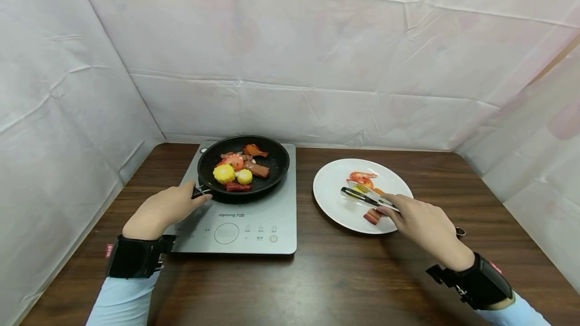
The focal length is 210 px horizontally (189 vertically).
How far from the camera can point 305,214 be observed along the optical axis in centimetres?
51.0

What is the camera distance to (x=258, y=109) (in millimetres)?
565

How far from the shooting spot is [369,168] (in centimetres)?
57.9

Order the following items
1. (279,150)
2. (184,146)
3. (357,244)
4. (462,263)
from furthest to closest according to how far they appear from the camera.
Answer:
(184,146) > (279,150) > (357,244) > (462,263)

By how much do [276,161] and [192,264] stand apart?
0.303m

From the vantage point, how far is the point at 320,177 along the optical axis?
554mm

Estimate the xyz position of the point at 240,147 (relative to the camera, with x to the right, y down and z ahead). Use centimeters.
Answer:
(-13.9, -4.5, 56.9)

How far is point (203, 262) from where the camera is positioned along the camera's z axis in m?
0.414

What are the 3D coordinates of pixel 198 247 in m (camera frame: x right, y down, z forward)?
(-0.174, 0.176, 0.392)

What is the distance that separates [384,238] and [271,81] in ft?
1.567

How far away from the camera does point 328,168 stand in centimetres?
57.4

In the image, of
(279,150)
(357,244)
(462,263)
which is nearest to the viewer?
(462,263)

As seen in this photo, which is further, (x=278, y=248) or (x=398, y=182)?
(x=398, y=182)

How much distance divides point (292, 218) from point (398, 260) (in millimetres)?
237

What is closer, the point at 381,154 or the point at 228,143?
the point at 228,143

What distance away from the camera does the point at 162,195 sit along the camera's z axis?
0.353 meters

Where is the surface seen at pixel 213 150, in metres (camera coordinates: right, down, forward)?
(-0.195, -0.032, 0.525)

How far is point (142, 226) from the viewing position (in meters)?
0.294

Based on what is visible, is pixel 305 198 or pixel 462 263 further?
pixel 305 198

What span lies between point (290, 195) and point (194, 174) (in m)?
0.236

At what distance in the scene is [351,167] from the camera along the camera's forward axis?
0.589 metres

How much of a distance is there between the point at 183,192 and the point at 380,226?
0.415m

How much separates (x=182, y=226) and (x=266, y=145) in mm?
284
